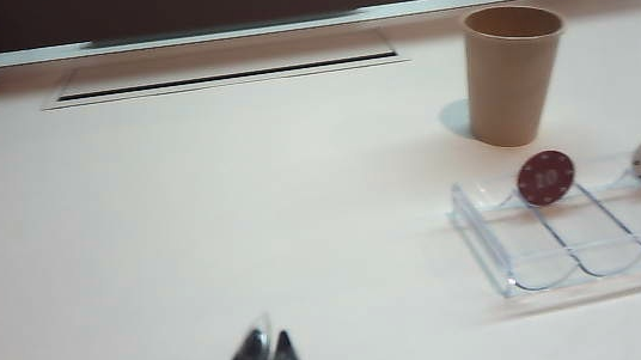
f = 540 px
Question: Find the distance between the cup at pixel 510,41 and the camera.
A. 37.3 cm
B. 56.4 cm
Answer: A

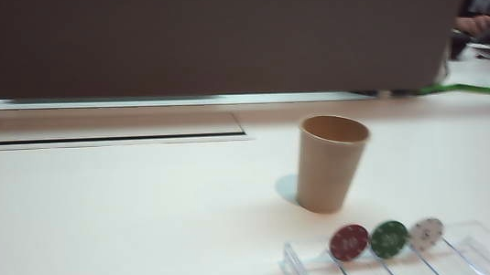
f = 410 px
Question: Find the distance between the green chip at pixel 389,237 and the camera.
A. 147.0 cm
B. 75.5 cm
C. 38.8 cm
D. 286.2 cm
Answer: C

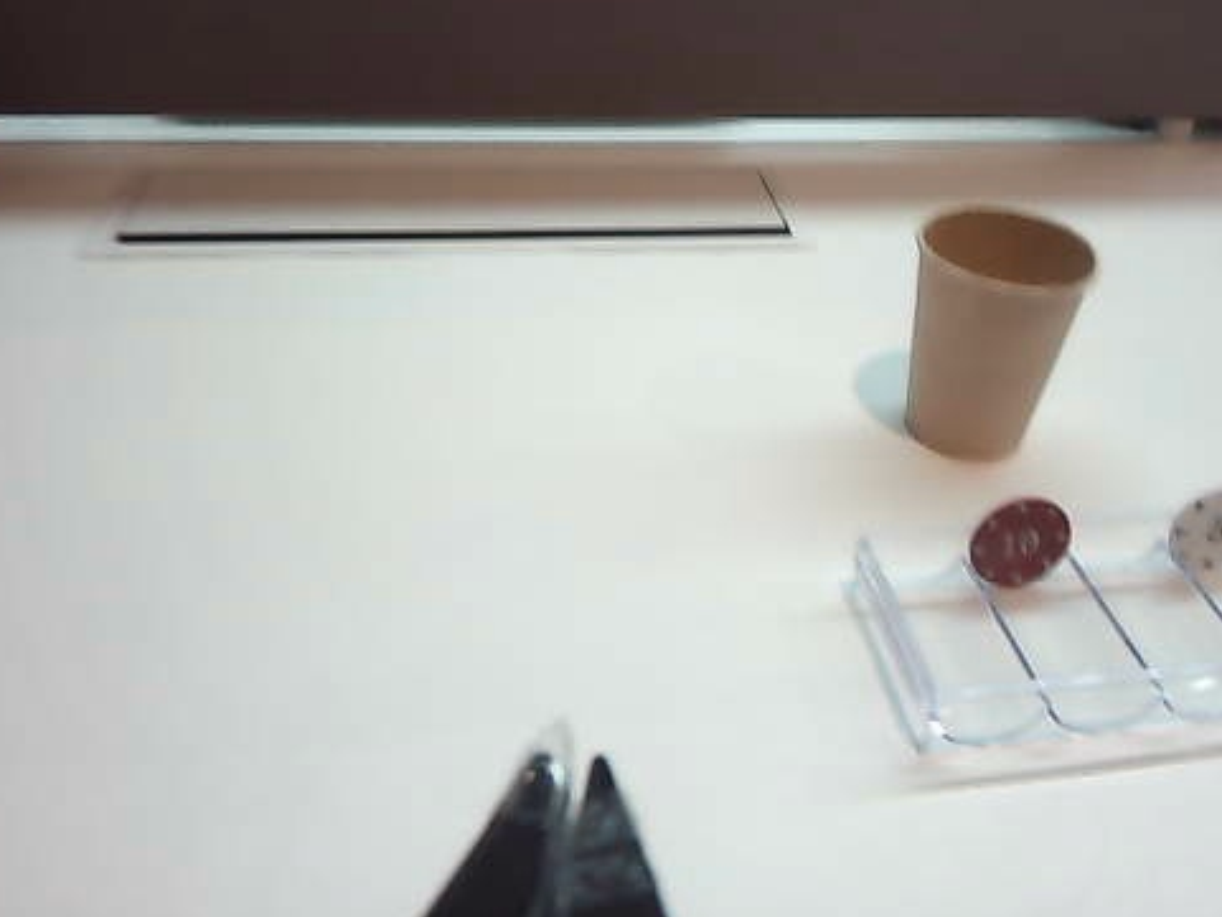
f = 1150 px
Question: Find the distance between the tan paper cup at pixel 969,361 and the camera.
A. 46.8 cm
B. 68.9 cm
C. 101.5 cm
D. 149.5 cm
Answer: A

